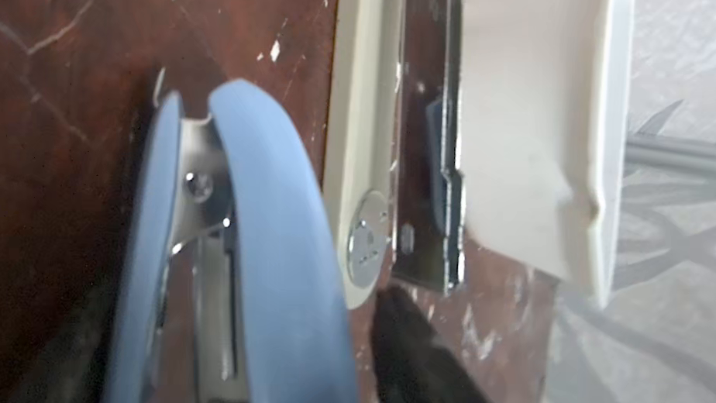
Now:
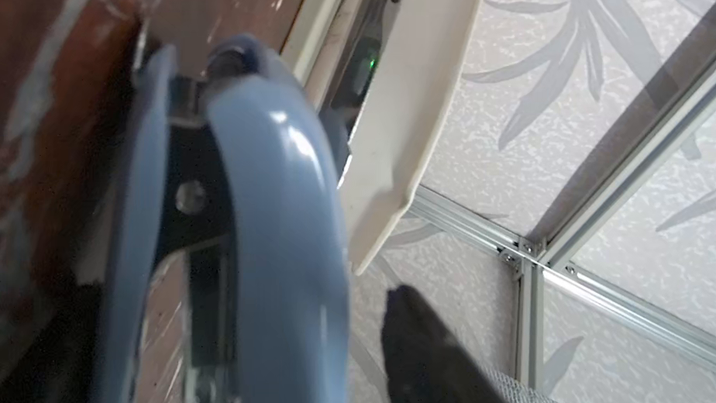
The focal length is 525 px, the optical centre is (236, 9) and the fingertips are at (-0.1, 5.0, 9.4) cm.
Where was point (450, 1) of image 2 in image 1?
out of view
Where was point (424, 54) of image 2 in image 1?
[555, 17]
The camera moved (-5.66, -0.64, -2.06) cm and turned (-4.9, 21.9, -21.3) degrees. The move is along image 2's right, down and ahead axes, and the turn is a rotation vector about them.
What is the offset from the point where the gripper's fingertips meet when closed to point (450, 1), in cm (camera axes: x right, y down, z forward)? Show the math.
Match in image 1: out of view, so can't triangulate
Estimated depth ≈ 27.9 cm
Right of the camera = (x - centre x) * depth / focal length = (450 - 236) * 27.9 / 525 = 11.4 cm
Down from the camera = (y - centre y) * depth / focal length = (1 - 9) * 27.9 / 525 = -0.4 cm
Offset = (right, down, depth) - fingertips = (11.4, -0.4, 27.9) - (-0.1, 5.0, 9.4) = (11.5, -5.4, 18.5) cm
If I closed now, would that point be between the fingertips? no
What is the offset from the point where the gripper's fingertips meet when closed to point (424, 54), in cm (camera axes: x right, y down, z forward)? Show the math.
Match in image 1: (555, 17)
Lens distortion: small
Without the rotation = (555, 17) rotated by (4.9, -21.9, 21.3) degrees = (313, 40)
Disparity in x = 313 - 424 = -111 px
Pixels from centre = 313 - 236 = 77 px
Depth = (focal length * move right - pixels from centre * move ahead) / disparity = (525 * (-5.66) - 77 * (-2.06)) / (-111) = (-2971.5 - (-158.62)) / (-111) = -2812.88 / (-111) = 25.3 cm
Right of the camera ≈ 9.1 cm
Down from the camera ≈ 2.0 cm
Offset = (right, down, depth) - fingertips = (9.1, 2.0, 25.3) - (-0.1, 5.0, 9.4) = (9.2, -3.0, 15.9) cm
If I closed now, would that point be between the fingertips? no
